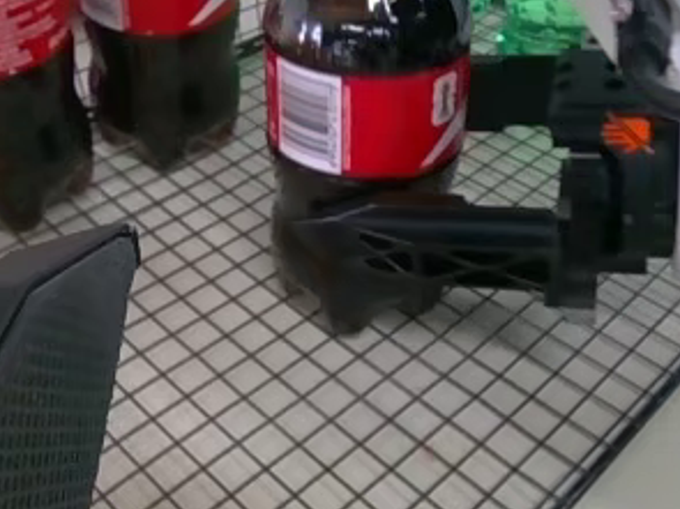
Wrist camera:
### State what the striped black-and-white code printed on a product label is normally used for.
Scanning to identify the product

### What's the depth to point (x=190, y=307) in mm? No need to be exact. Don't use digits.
three hundred eleven millimetres

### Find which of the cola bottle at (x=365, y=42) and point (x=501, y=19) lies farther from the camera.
point (x=501, y=19)

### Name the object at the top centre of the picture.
It is a plastic bottle of dark liquid with a red label.

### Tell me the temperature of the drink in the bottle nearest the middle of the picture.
I can't tell the drink's temperature from the photo.

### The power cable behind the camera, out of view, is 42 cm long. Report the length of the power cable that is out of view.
The power cable is 42 cm long.

